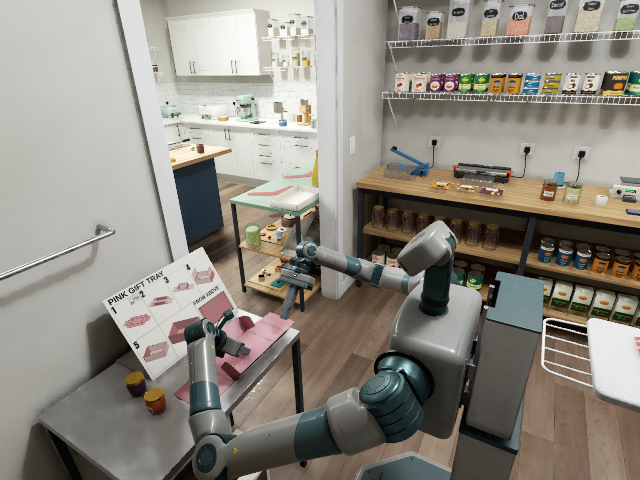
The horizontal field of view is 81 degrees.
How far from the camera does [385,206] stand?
328.5 centimetres

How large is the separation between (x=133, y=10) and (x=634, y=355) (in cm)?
181.8

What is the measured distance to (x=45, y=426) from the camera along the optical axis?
1098mm

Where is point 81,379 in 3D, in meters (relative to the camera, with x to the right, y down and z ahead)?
(-0.774, 0.453, 1.224)

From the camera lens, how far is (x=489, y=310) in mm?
765

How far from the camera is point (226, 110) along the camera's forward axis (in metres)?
5.800

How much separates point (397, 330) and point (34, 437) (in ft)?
3.723

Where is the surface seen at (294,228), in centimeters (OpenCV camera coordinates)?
(-17.8, -8.0, 263.5)

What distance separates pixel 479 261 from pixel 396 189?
3.605ft

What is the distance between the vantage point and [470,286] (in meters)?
2.689

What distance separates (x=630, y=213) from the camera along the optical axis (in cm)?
204.9

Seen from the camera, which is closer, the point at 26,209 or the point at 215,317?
the point at 26,209

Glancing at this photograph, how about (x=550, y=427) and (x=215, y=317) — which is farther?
(x=550, y=427)

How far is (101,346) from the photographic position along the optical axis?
1.263 meters

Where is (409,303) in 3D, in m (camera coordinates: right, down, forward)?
(0.221, 0.157, 0.932)

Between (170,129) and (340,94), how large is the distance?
4.186 m

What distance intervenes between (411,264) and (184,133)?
18.975 feet

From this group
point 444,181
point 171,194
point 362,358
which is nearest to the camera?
point 171,194

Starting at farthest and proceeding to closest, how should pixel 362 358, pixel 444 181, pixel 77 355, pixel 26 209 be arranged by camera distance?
pixel 444 181 > pixel 362 358 > pixel 77 355 > pixel 26 209

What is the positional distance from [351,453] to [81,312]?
0.936 meters

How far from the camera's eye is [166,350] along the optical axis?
4.171 feet

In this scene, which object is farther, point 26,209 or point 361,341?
point 361,341

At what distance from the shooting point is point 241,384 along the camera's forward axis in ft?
3.924
